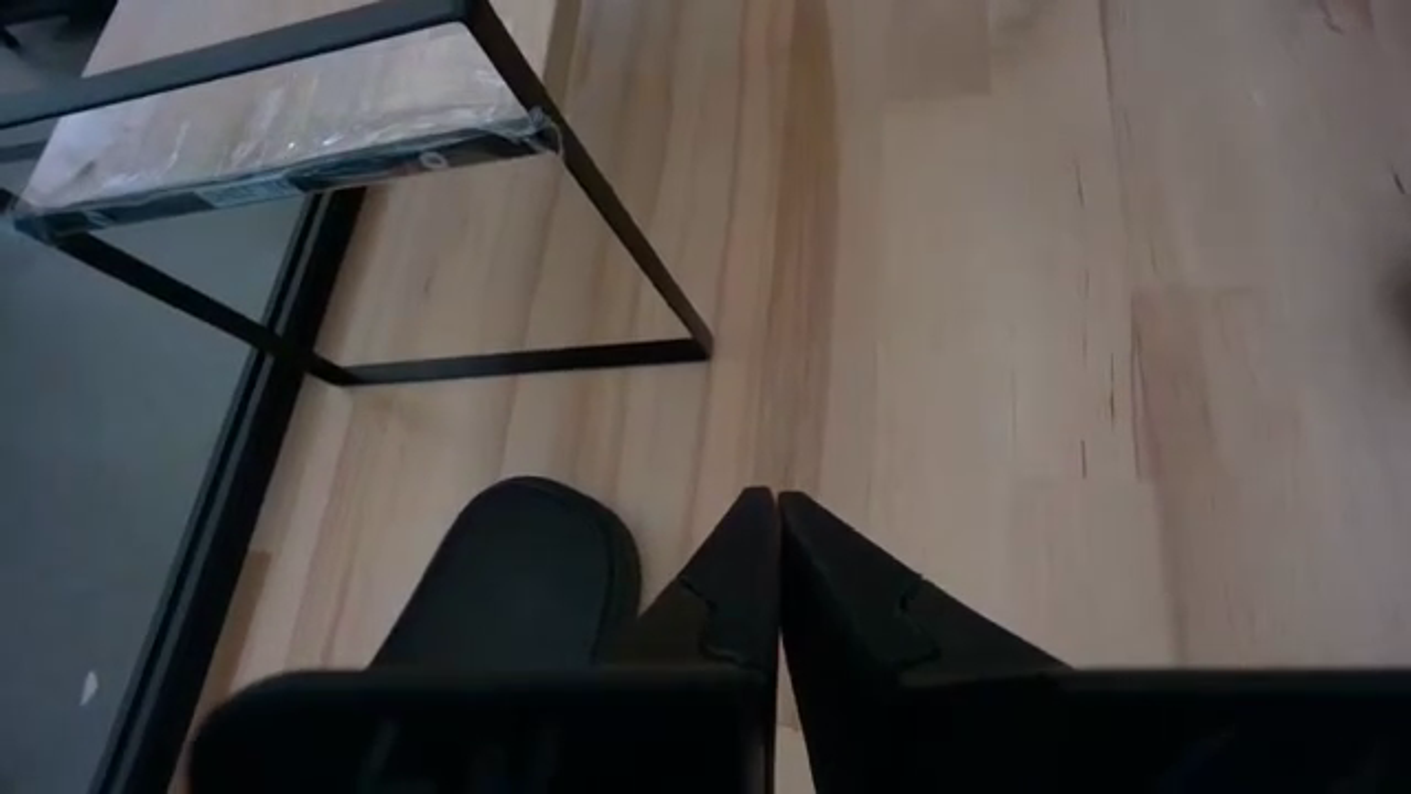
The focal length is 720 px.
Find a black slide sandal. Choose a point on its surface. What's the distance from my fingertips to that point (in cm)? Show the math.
Where the fingertips would meet: at (776, 528), depth: about 11.0 cm
Black slide sandal: at (525, 594), depth: about 26.2 cm
Ahead = object depth - fingertip depth = 26.2 - 11.0 = 15.2 cm
Right of the fingertips: about -7.8 cm
Down from the fingertips: about 5.1 cm
Straight-line distance = sqrt(ahead^2 + right^2 + down^2) = sqrt(15.2^2 + (-7.8)^2 + 5.1^2) = 17.8 cm
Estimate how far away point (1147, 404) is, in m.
0.251
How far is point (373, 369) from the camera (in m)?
0.362
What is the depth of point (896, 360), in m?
0.284
